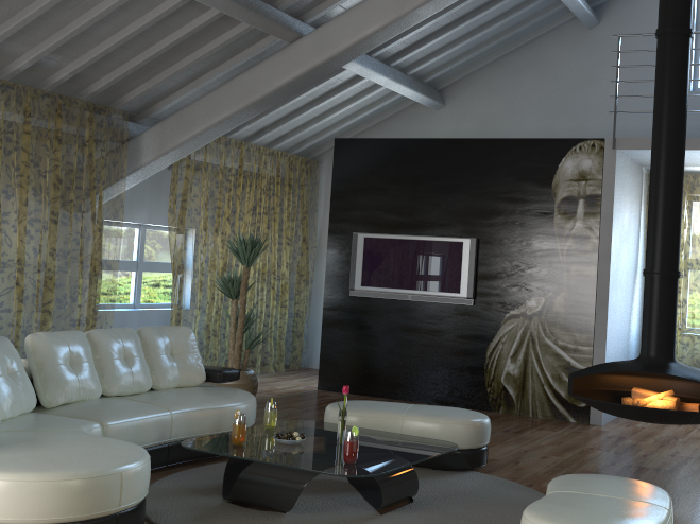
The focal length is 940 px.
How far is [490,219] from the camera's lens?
893cm

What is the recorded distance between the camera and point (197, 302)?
1486 cm

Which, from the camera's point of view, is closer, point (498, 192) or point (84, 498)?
point (84, 498)

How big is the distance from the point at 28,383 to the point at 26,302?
738cm

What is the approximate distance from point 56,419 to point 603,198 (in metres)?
5.22

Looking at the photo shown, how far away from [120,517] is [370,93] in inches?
275

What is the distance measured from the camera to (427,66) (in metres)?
10.4

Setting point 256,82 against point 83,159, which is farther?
point 83,159

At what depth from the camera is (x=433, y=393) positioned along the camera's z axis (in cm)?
915

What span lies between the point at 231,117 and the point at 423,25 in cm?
218

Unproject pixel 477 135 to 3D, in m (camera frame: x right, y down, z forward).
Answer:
(1.48, -1.47, 10.80)

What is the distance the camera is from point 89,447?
14.8ft

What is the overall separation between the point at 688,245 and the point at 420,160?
6.77 metres

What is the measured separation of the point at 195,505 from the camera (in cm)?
495

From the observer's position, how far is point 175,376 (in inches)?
255

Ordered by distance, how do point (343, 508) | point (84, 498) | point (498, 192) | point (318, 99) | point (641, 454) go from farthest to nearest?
point (318, 99), point (498, 192), point (641, 454), point (343, 508), point (84, 498)

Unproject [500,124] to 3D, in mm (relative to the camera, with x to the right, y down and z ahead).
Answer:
(1730, -1579, 10668)

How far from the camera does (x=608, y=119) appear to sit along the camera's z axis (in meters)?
10.1

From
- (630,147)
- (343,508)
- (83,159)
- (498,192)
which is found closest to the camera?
(343,508)

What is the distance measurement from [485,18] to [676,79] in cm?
391

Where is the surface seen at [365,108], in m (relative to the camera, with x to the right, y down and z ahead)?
(0.19, -1.79, 10.92)

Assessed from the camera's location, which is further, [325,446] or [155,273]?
[155,273]

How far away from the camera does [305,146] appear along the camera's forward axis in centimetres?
1133
